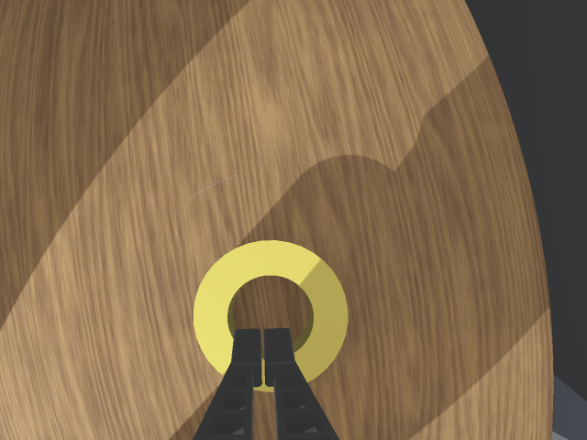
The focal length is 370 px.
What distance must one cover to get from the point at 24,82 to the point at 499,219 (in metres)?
0.260

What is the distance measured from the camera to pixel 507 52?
53.4 cm

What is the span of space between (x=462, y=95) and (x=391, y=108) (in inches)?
1.65

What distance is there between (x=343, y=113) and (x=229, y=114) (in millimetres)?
52

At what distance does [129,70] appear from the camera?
0.535ft

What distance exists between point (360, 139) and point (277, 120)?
38mm

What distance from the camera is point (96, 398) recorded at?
14.3 centimetres

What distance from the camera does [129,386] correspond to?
14.5cm

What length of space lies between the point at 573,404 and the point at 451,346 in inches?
22.48

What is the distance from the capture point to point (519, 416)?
15.2 centimetres

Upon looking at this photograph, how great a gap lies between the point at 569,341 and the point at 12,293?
710mm

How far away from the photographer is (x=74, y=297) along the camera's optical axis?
0.149m

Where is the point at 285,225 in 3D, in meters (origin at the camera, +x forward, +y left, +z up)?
(0.158, 0.003, -0.002)

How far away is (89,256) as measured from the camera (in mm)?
151

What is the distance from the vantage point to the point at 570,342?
1.575 ft

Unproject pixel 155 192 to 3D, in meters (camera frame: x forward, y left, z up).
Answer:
(0.157, 0.061, 0.012)

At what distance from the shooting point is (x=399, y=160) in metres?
0.164

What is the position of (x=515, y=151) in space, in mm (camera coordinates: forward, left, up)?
(169, -116, 35)
